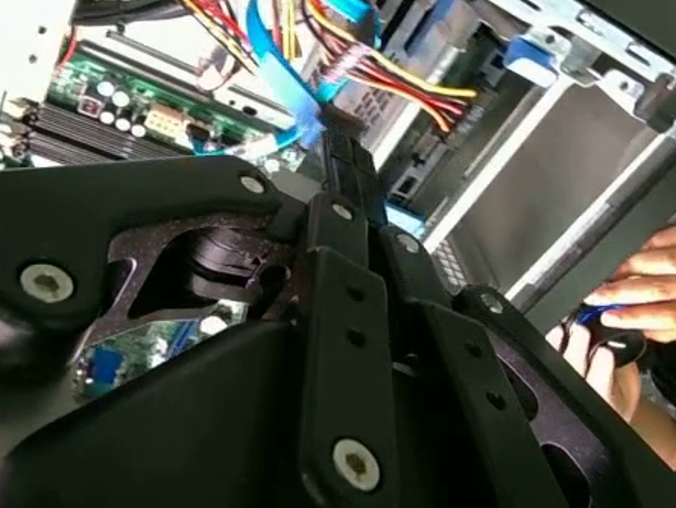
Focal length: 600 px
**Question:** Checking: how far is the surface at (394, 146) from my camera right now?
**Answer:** 9.0 inches

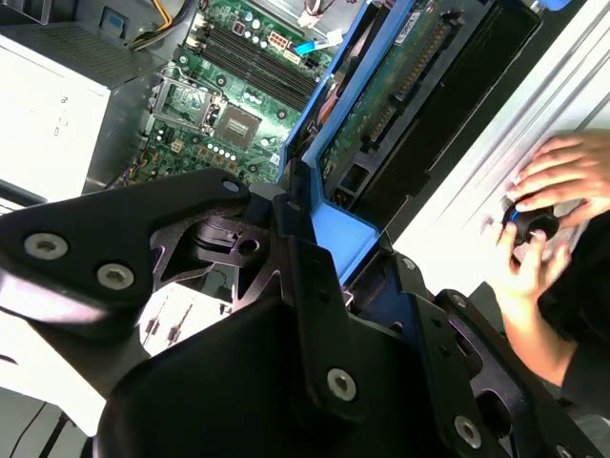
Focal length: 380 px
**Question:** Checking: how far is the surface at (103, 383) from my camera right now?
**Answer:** 2.4 inches

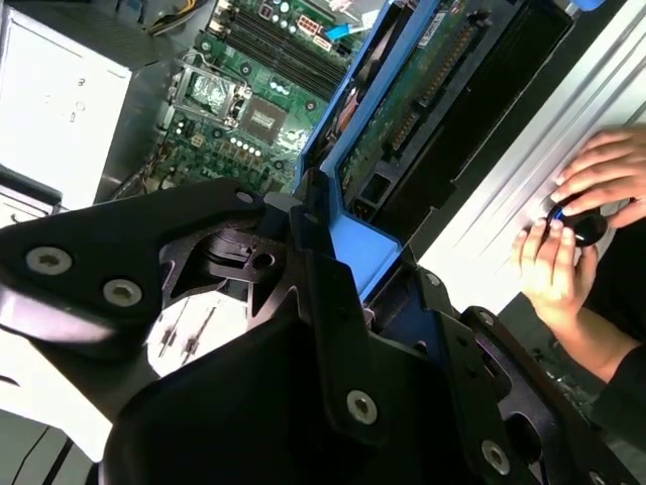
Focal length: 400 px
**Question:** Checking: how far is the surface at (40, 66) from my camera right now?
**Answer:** 10.6 inches

